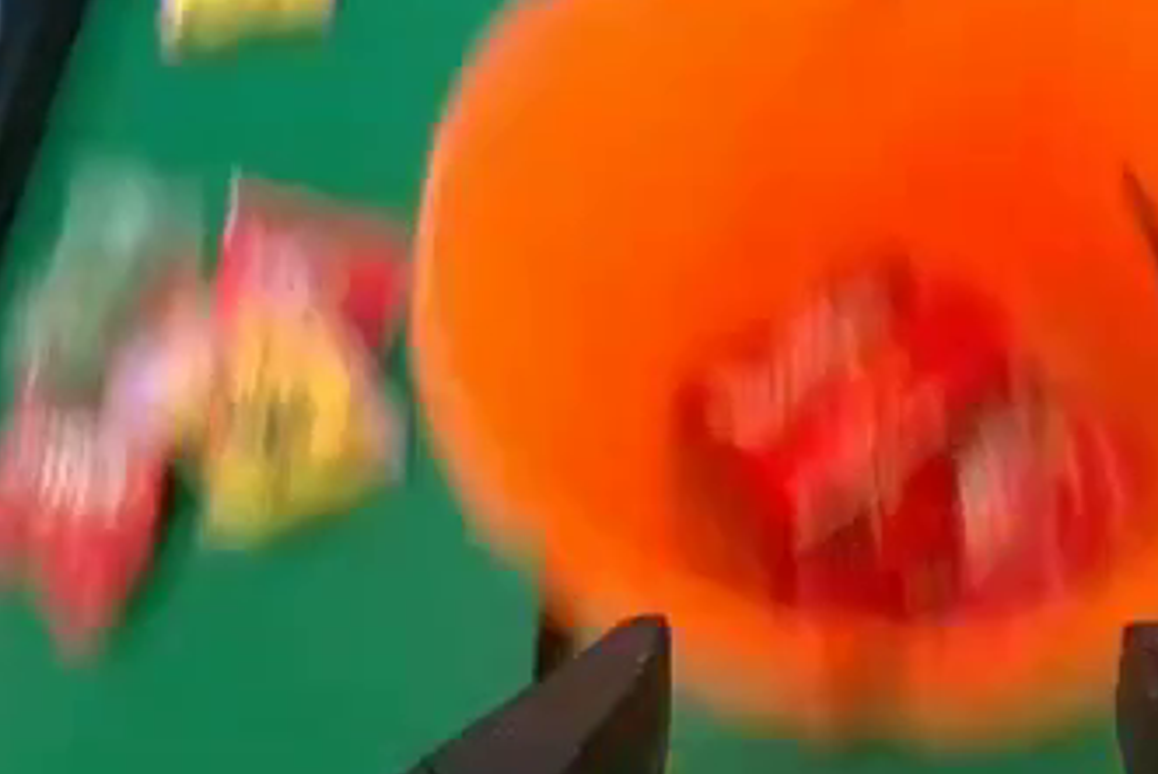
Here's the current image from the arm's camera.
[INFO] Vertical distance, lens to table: 308 mm
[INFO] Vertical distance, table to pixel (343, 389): 16 mm
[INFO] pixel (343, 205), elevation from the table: 0 mm
